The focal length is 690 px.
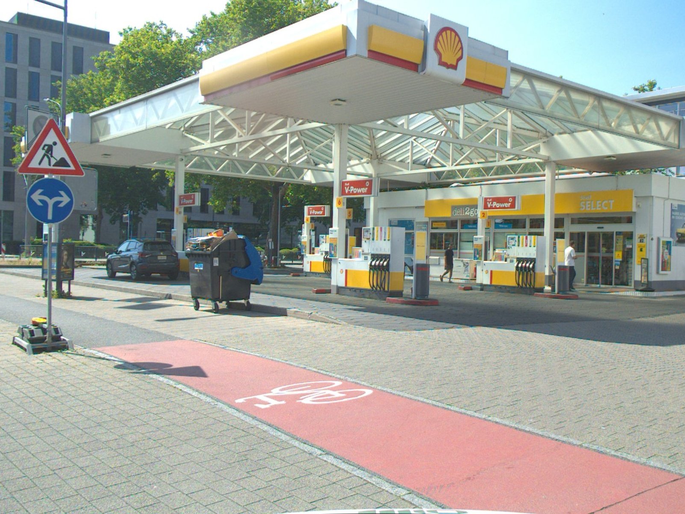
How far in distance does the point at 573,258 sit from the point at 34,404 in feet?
76.0

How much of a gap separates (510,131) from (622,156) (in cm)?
450

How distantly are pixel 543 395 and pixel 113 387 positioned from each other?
14.4 feet

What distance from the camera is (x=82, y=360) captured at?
9.09m

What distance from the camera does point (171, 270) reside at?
27.0m

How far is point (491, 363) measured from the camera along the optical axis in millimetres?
8340

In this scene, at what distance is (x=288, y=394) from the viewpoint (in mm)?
6933

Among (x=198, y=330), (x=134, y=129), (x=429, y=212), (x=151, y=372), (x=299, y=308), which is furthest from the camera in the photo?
(x=429, y=212)

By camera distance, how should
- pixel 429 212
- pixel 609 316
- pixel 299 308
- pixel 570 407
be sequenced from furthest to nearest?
pixel 429 212 > pixel 609 316 > pixel 299 308 > pixel 570 407

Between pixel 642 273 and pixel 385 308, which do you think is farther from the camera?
pixel 642 273

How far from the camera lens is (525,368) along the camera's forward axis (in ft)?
26.1

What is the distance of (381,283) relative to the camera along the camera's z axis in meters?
19.3

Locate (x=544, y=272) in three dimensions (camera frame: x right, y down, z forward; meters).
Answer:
(8.33, 0.61, 28.10)

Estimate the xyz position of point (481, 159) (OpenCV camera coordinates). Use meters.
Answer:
(7.22, -4.81, 35.65)

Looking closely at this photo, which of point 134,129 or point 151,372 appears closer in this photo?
point 151,372

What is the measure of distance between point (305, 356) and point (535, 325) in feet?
19.1

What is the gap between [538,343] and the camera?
10149mm

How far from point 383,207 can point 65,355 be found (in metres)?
28.9

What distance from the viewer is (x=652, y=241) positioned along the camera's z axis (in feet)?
83.8

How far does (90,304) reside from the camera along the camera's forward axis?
16.2 m

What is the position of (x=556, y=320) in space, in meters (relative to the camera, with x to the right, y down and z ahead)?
(4.63, 1.31, 14.78)

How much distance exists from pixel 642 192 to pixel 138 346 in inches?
844
